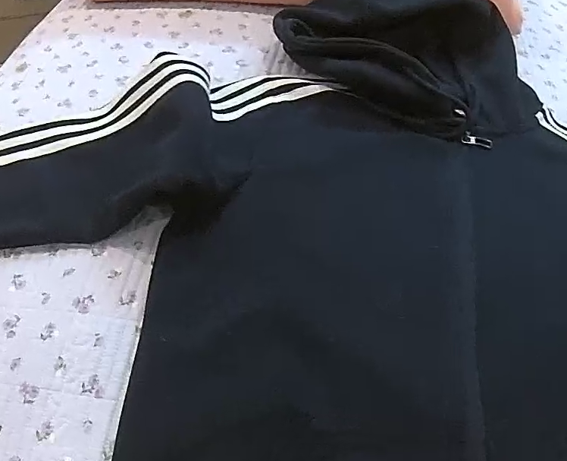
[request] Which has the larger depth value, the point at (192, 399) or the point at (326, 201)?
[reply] point at (326, 201)
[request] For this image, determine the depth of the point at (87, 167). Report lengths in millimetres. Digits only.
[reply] 527
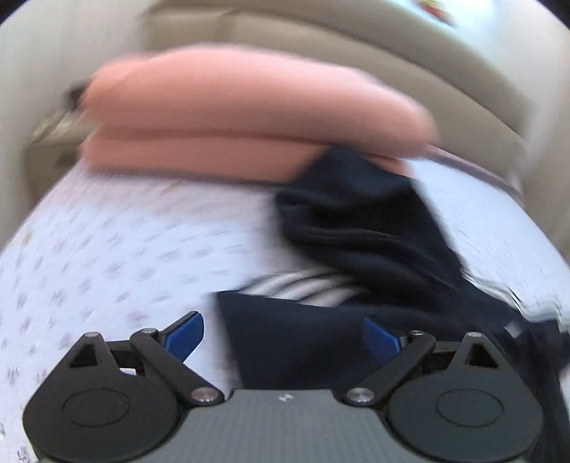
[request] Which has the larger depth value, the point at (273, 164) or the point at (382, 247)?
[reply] point at (273, 164)
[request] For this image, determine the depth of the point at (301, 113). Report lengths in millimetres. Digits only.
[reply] 342
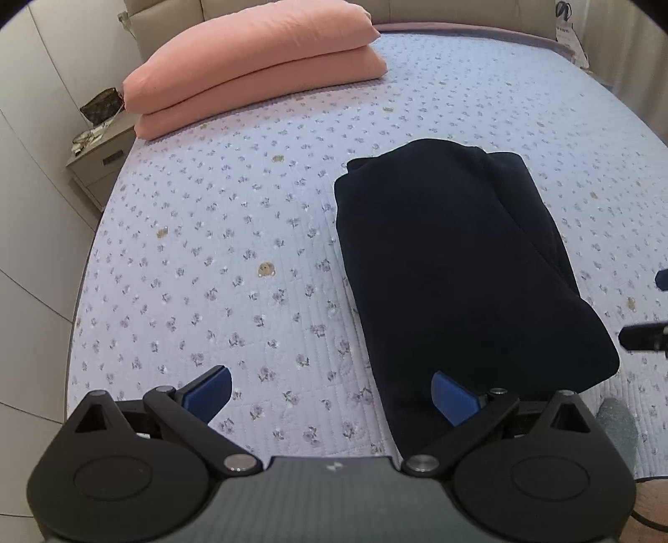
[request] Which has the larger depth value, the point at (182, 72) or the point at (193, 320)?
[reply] point at (182, 72)
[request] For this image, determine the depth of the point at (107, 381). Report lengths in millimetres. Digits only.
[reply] 276
